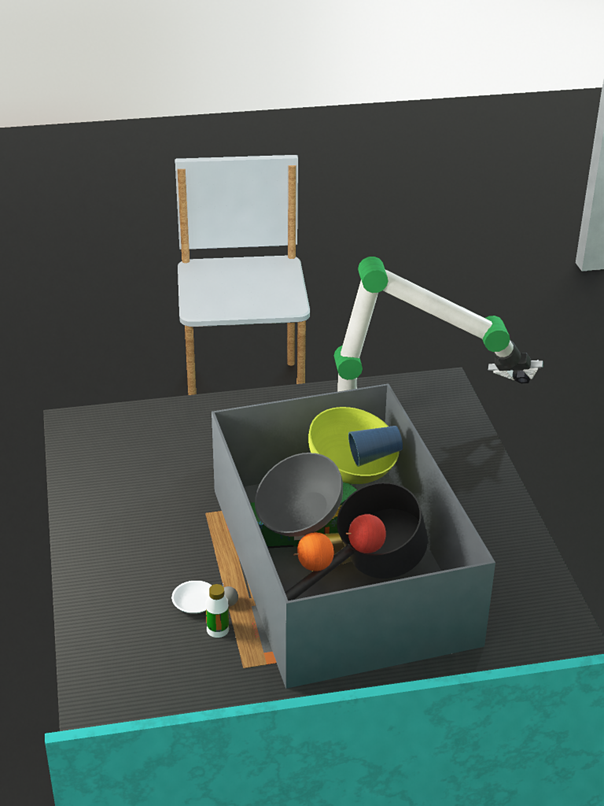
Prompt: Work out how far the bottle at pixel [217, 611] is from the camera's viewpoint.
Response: Estimated at 8.1 ft.

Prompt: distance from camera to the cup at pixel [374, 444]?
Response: I'd estimate 8.8 ft.

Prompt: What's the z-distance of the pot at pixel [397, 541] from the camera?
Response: I'd estimate 8.5 ft.

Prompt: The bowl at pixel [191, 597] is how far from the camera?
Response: 8.5 ft, roughly.

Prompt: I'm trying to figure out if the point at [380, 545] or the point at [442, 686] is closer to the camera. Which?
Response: The point at [442, 686] is closer to the camera.

